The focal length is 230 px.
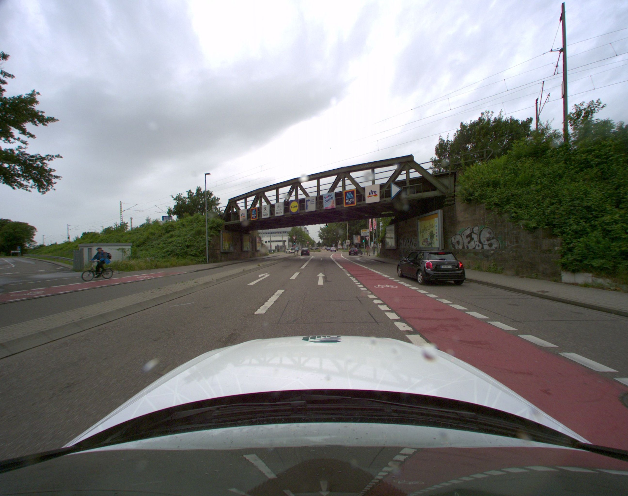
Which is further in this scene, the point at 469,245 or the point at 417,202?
the point at 417,202

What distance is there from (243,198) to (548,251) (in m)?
29.6

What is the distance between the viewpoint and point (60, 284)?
39.5ft

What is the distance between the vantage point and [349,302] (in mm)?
6596

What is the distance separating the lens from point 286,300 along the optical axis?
7.01 metres

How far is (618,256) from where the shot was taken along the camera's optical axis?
23.6ft

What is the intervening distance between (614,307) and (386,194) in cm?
1625

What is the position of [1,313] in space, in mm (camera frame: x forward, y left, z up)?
(6612, 8930, -1848)

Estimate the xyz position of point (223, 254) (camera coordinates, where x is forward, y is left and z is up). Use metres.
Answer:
(31.30, 12.57, -1.04)

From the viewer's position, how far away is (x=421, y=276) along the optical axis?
9.47 meters

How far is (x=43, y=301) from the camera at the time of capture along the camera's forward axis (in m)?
8.36

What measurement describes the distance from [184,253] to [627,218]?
31.2 m

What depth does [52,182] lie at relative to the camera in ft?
46.7

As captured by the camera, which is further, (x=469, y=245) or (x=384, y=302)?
(x=469, y=245)

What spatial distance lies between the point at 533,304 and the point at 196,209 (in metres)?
81.3

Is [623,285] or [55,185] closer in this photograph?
[623,285]

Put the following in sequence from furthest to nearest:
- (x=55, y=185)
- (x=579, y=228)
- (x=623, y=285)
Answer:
(x=55, y=185), (x=579, y=228), (x=623, y=285)

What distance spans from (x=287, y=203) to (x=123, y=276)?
16.0 meters

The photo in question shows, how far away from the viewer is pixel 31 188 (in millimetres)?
13990

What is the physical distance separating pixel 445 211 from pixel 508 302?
441 inches

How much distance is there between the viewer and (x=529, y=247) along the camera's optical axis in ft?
32.4

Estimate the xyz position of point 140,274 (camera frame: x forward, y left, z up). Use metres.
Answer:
(16.82, 12.77, -1.95)

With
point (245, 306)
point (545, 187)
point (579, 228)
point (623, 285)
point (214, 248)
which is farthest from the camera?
point (214, 248)
